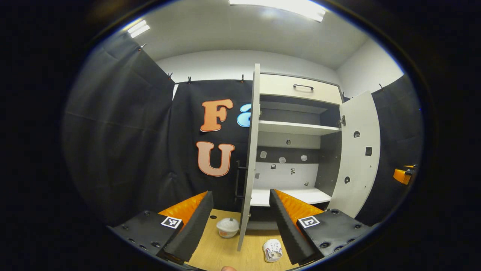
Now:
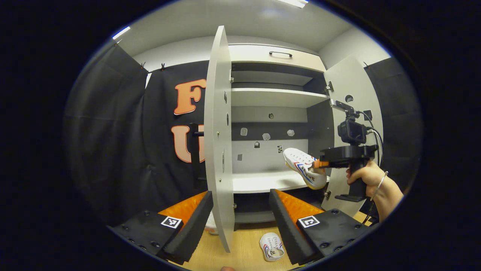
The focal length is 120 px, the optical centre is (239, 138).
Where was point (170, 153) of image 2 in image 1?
[192, 164]
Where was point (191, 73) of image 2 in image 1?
[217, 91]
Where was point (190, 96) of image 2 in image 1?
[216, 115]
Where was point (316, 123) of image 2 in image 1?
[327, 151]
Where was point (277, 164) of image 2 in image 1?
[289, 184]
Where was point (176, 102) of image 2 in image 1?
[203, 119]
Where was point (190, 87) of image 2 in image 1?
[216, 106]
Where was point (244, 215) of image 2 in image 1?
[253, 223]
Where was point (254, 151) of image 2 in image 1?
[270, 171]
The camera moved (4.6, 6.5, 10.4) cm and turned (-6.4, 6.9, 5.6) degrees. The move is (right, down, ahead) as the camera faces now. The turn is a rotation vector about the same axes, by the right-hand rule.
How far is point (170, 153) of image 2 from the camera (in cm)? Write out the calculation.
In image 1: (192, 164)
Lens distortion: too large to triangulate
Estimated depth: about 79.6 cm
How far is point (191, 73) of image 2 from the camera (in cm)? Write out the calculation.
In image 1: (217, 91)
Lens distortion: too large to triangulate
Estimated depth: about 83.6 cm
